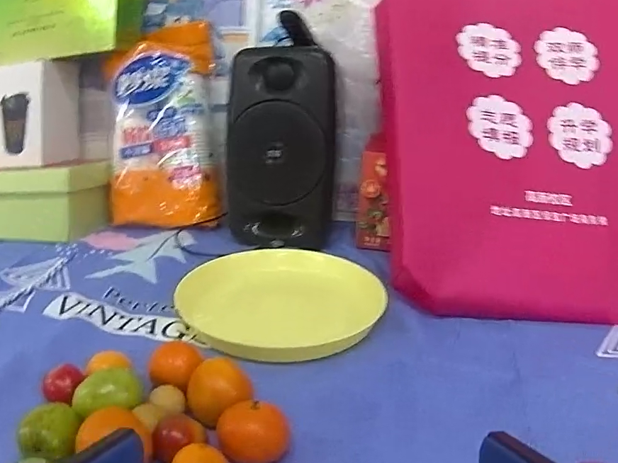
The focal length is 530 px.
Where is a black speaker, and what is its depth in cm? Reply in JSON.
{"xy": [281, 102], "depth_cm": 54.5}
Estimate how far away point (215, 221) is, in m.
0.654
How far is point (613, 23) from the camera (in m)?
0.464
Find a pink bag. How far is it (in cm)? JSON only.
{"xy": [529, 197], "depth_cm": 47.0}
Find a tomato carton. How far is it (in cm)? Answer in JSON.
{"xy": [372, 223], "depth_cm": 58.8}
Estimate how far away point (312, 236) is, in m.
0.598
